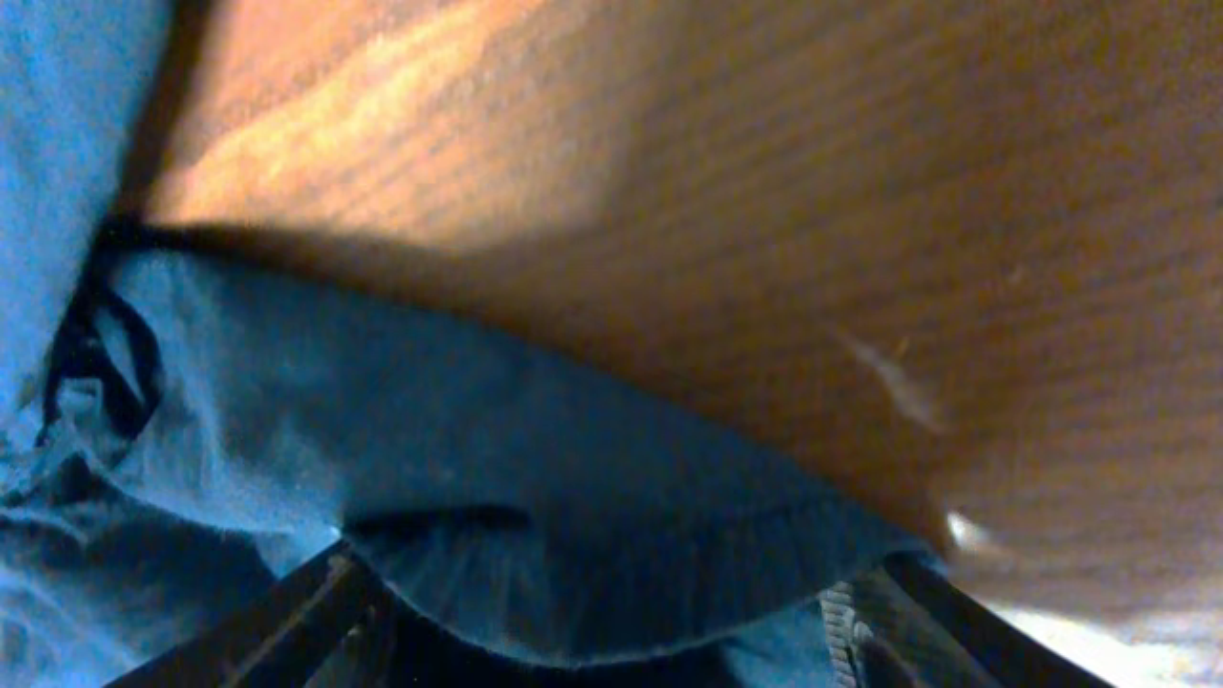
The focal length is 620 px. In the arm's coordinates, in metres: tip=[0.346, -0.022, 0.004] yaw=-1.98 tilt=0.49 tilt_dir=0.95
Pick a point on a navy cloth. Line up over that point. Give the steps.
Navy cloth: at (574, 497)
Going straight down, the gripper lands at: (604, 569)
Gap right in the picture ~ -0.007 m
Gap up in the picture ~ 0.010 m
Picture right, in the arm's axes = (cos(yaw), sin(yaw)) = (cos(-1.98), sin(-1.98)) = (-0.398, -0.917)
Picture up, in the arm's axes = (-sin(yaw), cos(yaw)) = (0.917, -0.398)
Move = gap right * picture right + gap up * picture up = -0.007 * (-0.398, -0.917) + 0.010 * (0.917, -0.398) = (0.012, 0.002) m
New position = tip + move = (0.346, -0.022) + (0.012, 0.002) = (0.358, -0.020) m
Distance to move = sqrt(0.012**2 + 0.002**2) = 0.012 m
Lined up already (within 0.02 m)? 0.012 < 0.02, so yes
